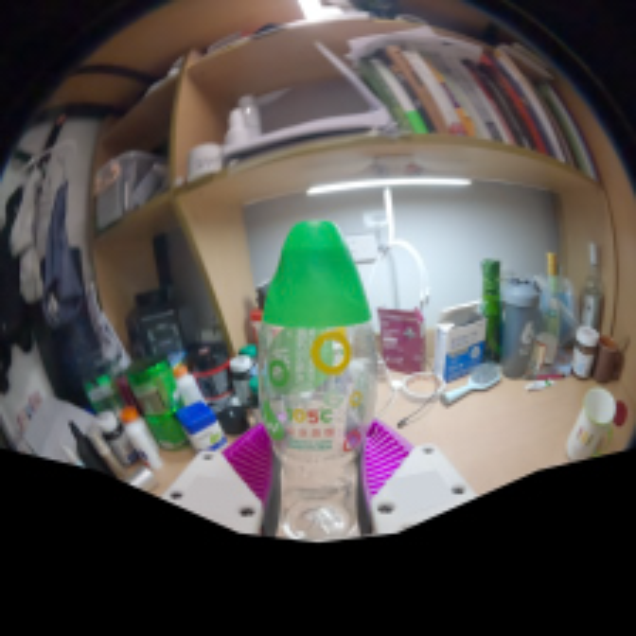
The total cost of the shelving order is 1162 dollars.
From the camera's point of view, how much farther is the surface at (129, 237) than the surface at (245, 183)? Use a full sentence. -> The distance from the camera to the surface at (129, 237) exceeds that to the surface at (245, 183) by 0.134 m.
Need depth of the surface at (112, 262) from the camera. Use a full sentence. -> The picture puts the surface at (112, 262) at a depth of 0.511 m.
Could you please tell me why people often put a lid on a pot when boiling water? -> A lid traps heat, so the water boils faster and less energy is used.
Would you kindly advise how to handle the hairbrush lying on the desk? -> Pick it up by its handle rather than by the bristles.
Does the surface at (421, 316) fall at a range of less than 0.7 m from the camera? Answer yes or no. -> Yes.
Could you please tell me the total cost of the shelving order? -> 1162 dollars
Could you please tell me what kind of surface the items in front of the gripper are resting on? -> A light wood-coloured desk
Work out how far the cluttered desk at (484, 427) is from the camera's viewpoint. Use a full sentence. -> In camera coordinates, the cluttered desk at (484, 427) has a depth of 0.320 m.
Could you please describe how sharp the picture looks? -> The picture looks rather soft and low in resolution, with fine details blurred.
